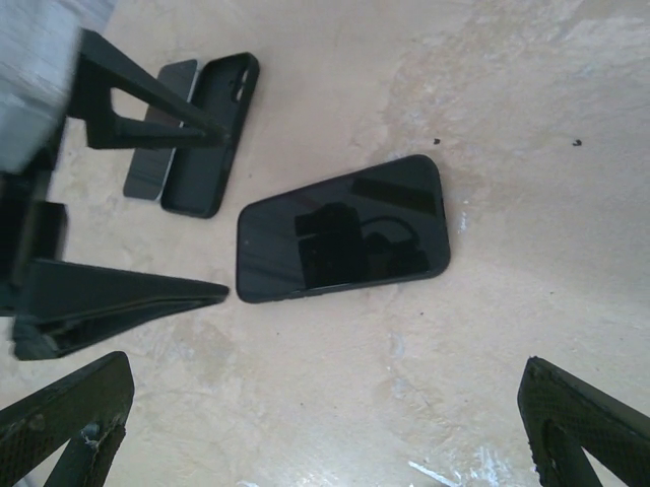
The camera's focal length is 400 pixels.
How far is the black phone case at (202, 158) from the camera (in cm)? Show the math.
Actual span ≈ 15.1 cm
Edges: (186, 215), (234, 55)
Span in pixels = √((234 - 186)² + (215 - 55)²) = 167 px
Depth = focal length × actual span / span in pixels = 400 × 15.1 / 167 = 36.2 cm
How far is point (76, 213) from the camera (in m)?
0.466
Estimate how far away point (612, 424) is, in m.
0.065
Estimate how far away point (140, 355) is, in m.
0.340
